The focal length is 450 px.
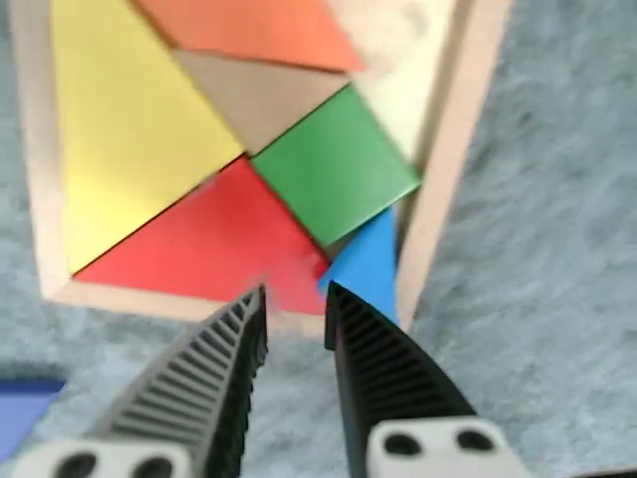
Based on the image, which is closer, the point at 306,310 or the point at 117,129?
the point at 117,129

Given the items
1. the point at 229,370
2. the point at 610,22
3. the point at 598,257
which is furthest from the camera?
the point at 598,257

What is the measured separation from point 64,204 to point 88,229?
0.010 meters

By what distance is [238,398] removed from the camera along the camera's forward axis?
0.095 metres

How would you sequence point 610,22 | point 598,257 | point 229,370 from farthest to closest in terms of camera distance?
1. point 598,257
2. point 610,22
3. point 229,370

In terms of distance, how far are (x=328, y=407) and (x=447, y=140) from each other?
115 millimetres

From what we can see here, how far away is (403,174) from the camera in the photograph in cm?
14.0

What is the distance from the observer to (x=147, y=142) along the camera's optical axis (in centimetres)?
13.3

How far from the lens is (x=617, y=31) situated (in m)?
0.123

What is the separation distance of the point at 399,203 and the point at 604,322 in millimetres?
94

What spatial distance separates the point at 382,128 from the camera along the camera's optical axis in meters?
0.134

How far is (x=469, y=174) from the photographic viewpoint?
140mm

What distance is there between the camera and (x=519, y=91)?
12.8 cm

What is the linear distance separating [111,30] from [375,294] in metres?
0.111

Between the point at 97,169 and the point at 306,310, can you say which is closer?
the point at 97,169

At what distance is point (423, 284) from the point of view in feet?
0.517

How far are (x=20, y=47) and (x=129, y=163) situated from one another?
4.0 centimetres

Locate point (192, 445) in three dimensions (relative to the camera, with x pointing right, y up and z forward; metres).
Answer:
(-0.021, -0.034, 0.076)

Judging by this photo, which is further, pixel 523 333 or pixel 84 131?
pixel 523 333

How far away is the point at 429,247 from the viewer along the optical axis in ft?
0.493

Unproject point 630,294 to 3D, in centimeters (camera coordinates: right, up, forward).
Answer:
(11.4, -1.9, 16.4)

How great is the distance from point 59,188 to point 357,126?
93mm

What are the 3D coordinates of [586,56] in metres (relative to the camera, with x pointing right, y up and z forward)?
(0.075, 0.052, 0.125)
